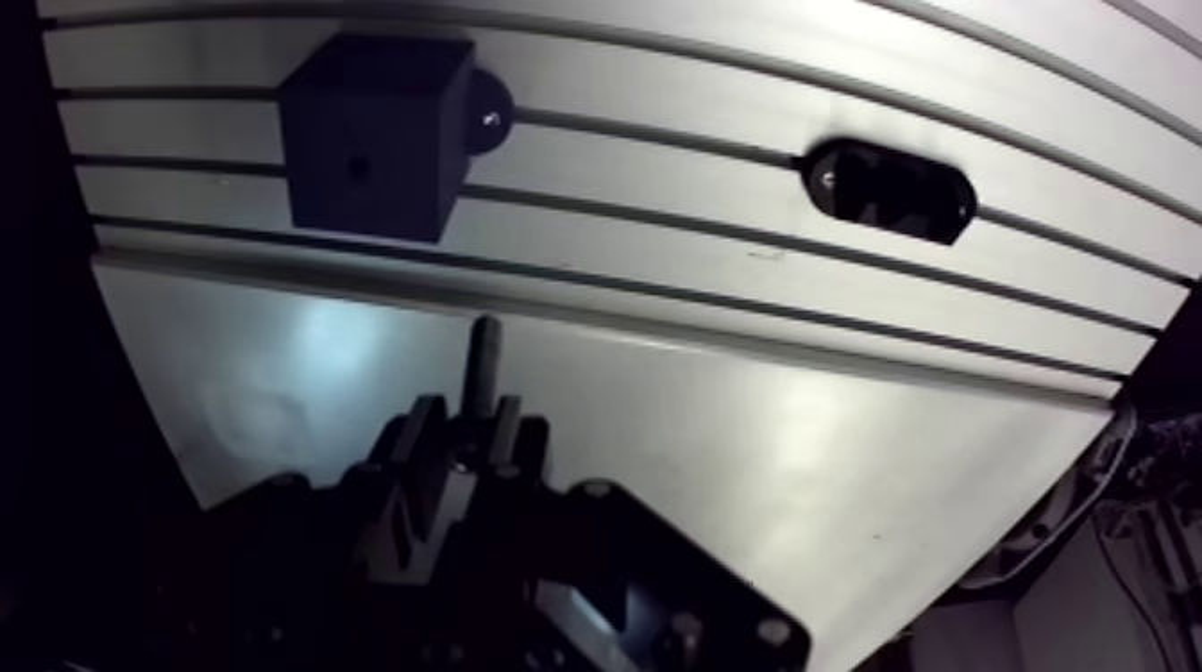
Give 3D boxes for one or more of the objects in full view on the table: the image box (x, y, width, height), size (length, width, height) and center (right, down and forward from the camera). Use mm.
dark square box: [279, 36, 195, 207], [78, 77, 71], [-99, -99, 303] mm
black oval bracket: [792, 138, 185, 107], [101, 38, 39], [152, -77, 325] mm

